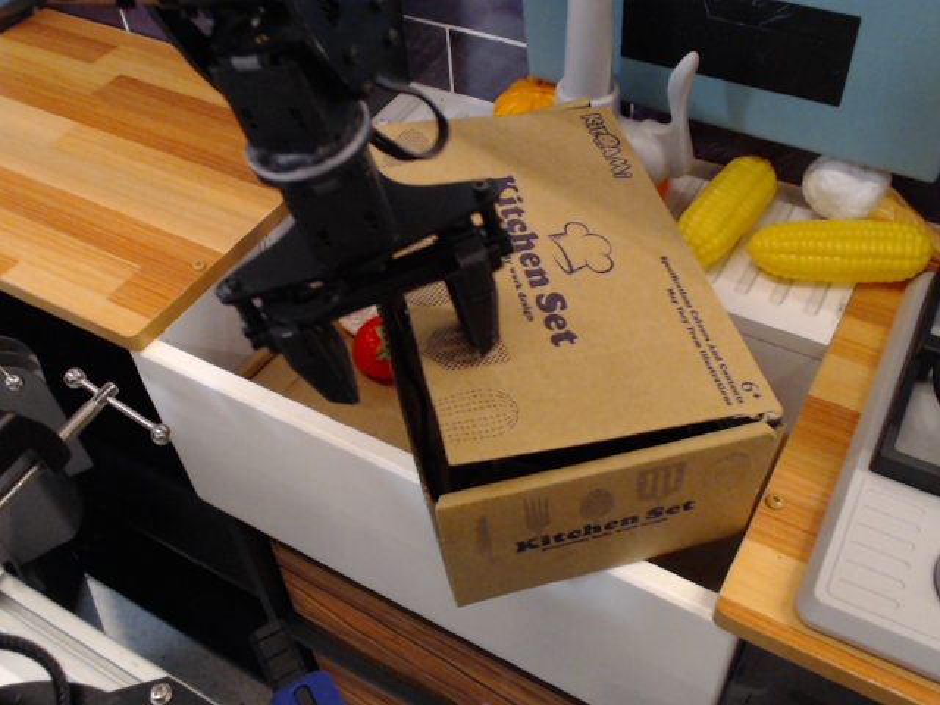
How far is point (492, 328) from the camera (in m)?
0.337
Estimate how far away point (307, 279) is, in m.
0.302
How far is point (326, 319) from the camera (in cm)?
32.4
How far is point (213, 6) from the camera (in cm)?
22.7
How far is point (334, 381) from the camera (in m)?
0.335
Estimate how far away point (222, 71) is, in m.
0.248
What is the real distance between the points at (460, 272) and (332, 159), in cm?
6.7
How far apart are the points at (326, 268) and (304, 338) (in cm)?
3.0
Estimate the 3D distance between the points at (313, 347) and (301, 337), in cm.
0.7
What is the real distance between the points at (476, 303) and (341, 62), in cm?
10.6
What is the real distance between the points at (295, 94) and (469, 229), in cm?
8.6
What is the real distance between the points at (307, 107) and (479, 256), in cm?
8.5
